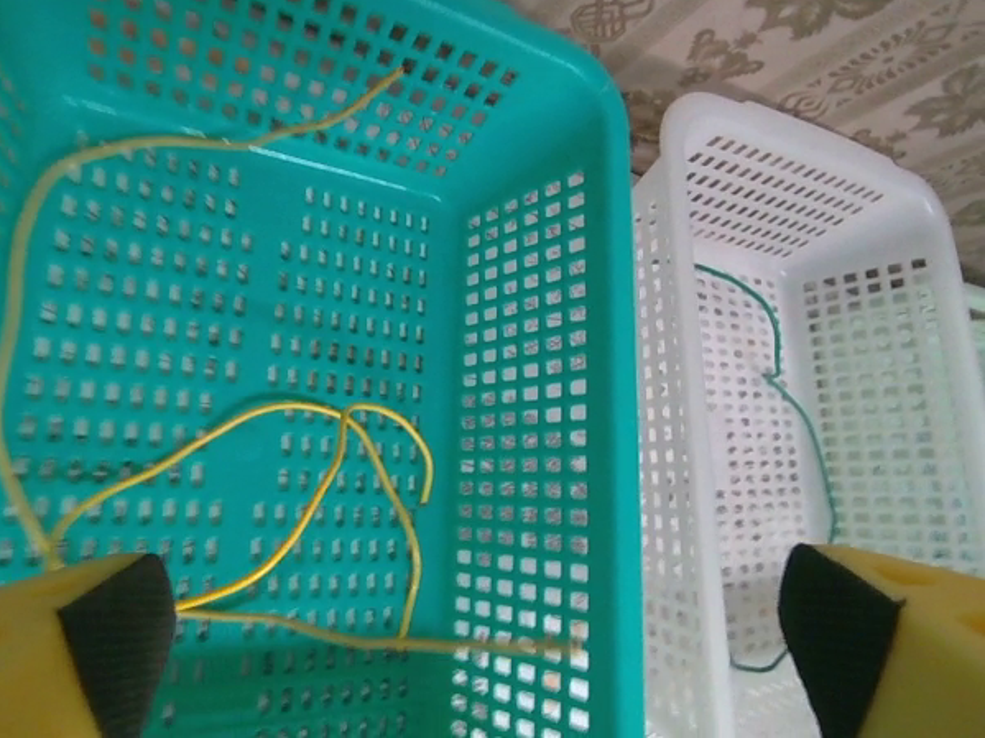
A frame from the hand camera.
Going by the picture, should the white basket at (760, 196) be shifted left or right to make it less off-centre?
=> left
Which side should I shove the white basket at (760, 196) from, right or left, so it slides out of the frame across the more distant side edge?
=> right
